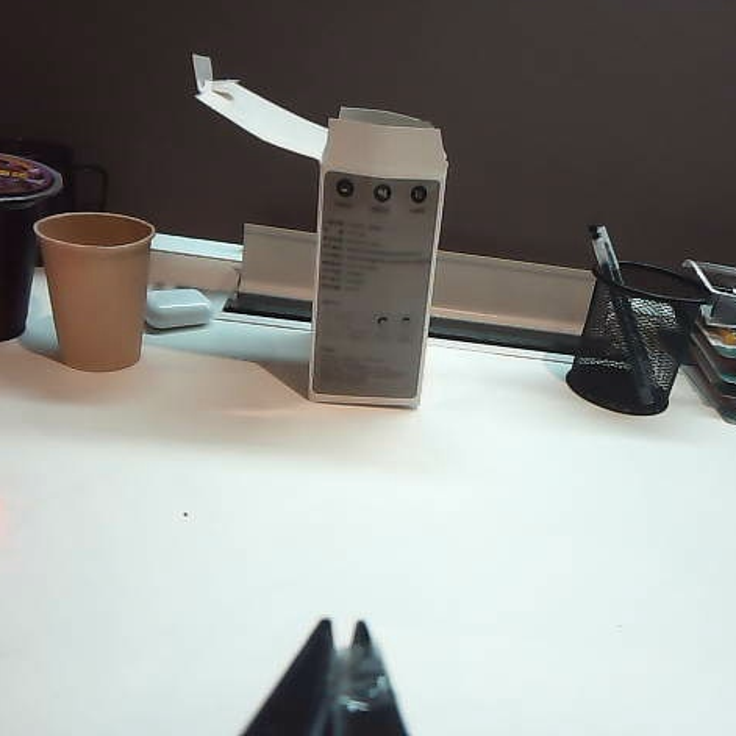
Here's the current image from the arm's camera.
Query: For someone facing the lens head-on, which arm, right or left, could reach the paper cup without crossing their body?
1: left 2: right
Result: 2
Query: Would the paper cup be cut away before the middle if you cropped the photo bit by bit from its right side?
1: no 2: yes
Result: 1
